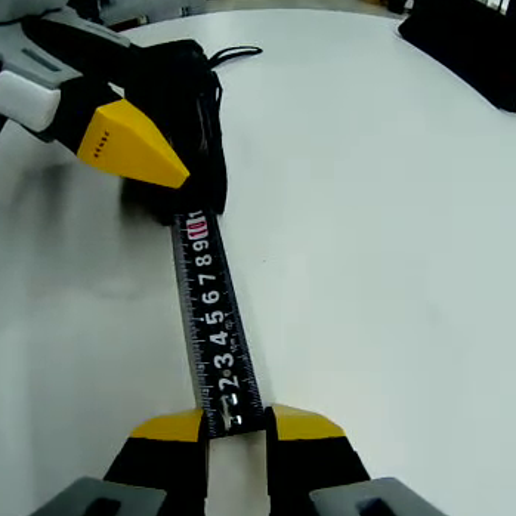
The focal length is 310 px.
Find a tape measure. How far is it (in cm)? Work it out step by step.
Location: (221, 360)
Edge pixels: (185, 330), (240, 317)
Span in pixels = sqrt((240 - 185)^2 + (330 - 317)^2) = 57 px
Real span: about 2.4 cm
Depth = focal length * real span / span in pixels = 310 * 2.4 / 57 = 13.1 cm
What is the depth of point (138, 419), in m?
0.124
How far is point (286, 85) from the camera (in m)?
0.250
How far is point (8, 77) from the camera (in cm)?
9.4
